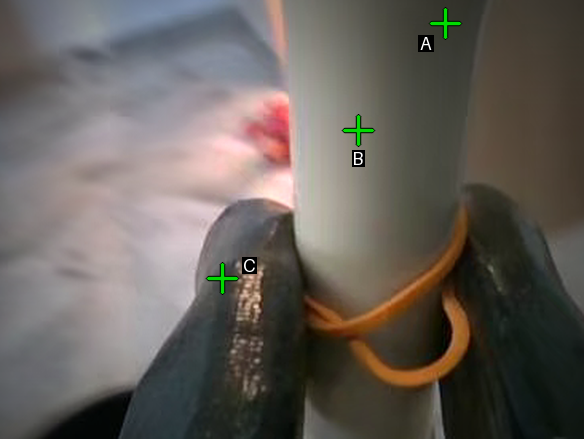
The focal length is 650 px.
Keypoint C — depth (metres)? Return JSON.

{"result_m": 0.071}

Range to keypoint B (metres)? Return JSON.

{"result_m": 0.067}

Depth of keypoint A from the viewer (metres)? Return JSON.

{"result_m": 0.060}

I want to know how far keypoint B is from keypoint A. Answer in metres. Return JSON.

{"result_m": 0.014}

